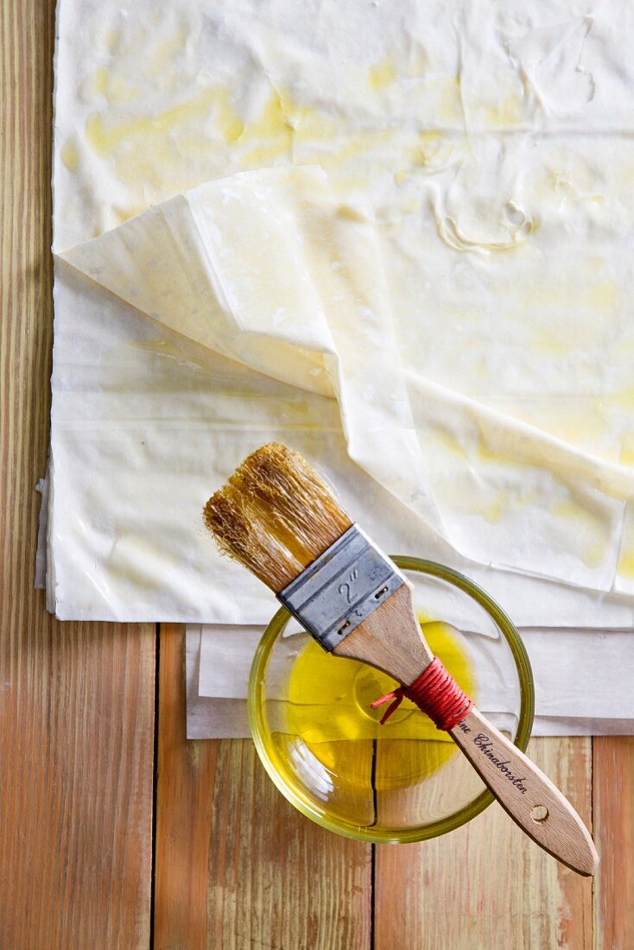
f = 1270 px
The distance separating the glass bowl @ column 399, row 750 and the brush bristle @ column 275, row 515 is roughly 15.9 cm.
In this image, the depth of the brush bristle is roughly 60.4 cm.
The estimated depth of the glass bowl from the camera is 67.4 cm.
From the camera, the point at column 625, row 478 is more distant than the pastry brush @ column 375, row 625 by 9.3 cm.
The depth at the brush wooden handle @ column 476, row 735 is 60.1 cm.
The distance of the pastry brush @ column 375, row 625 from the point at column 301, row 174 is about 26.0 cm.
